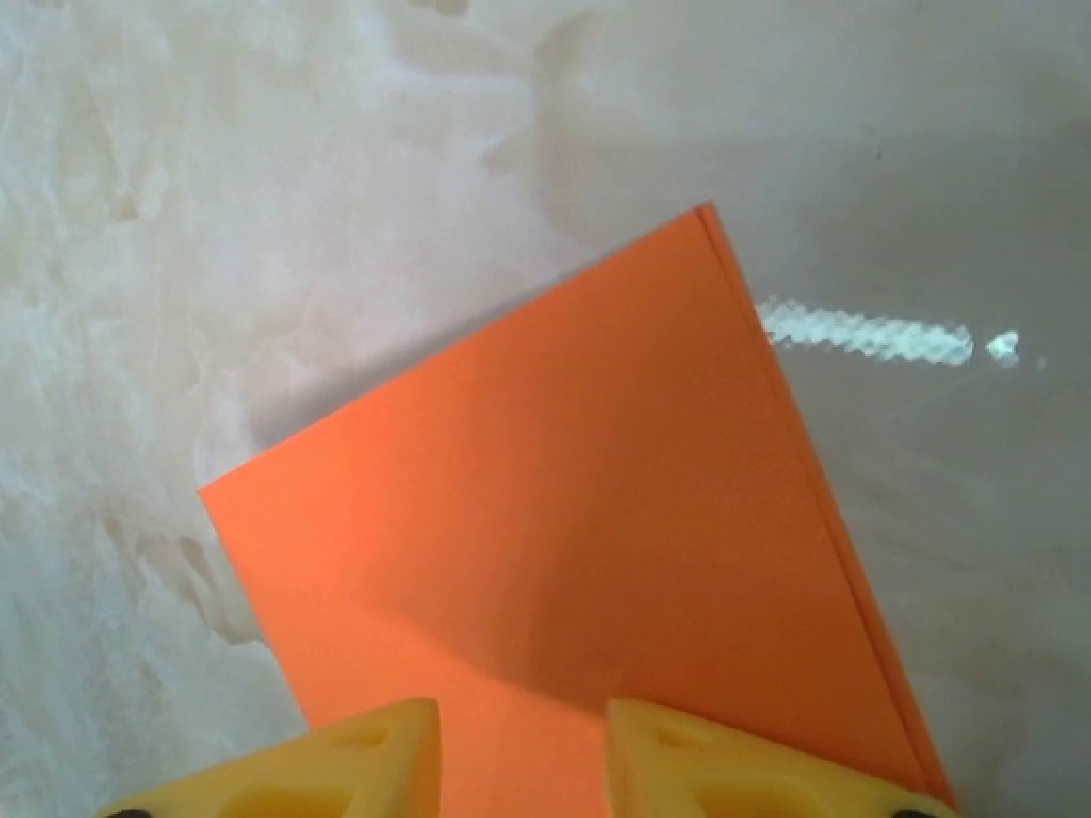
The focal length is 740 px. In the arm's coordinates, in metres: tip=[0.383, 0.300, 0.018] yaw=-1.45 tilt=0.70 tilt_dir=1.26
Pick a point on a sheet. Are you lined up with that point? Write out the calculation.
Sheet: at (577, 504)
Spot straight below the gripper: (545, 719)
Error right in the image ≈ 0.006 m
Error up in the image ≈ 0.031 m
Image right, in the arm's axes = (cos(yaw), sin(yaw)) = (cos(-1.45), sin(-1.45)) = (0.121, -0.993)
Image up, in the arm's axes = (-sin(yaw), cos(yaw)) = (0.993, 0.121)
Move = error right × image right + error up × image up = 0.006 × (0.121, -0.993) + 0.031 × (0.993, 0.121) = (0.032, -0.002) m
New position = tip + move = (0.383, 0.300) + (0.032, -0.002) = (0.415, 0.298) m
Distance to move = √(0.032² + (-0.002)²) = 0.032 m
Lined up (within 0.02 m)? 0.032 ≥ 0.02, so no
